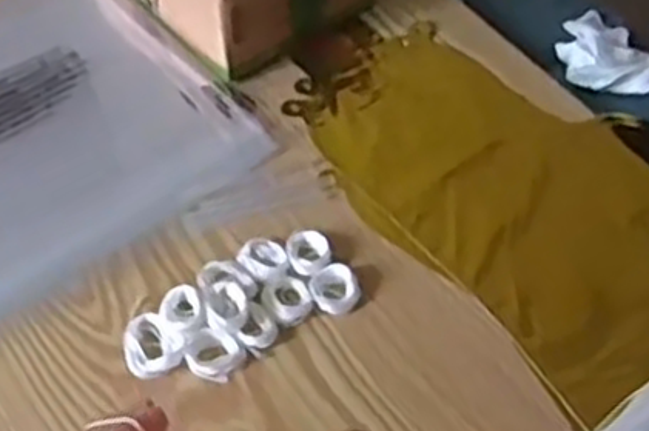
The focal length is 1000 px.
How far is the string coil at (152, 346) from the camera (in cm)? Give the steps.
Edge pixels: (147, 312), (147, 379)
Actual size ≈ 3.5 cm
Size in the image = 379 - 312 = 67 px
Distance from the camera = focal length * actual size / size in the image = 1000 * 3.5 / 67 = 52.2 cm
